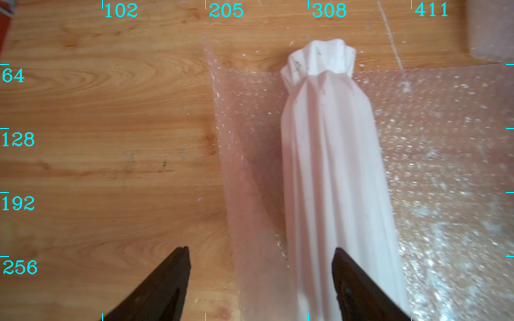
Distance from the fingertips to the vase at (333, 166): 2.8 inches.
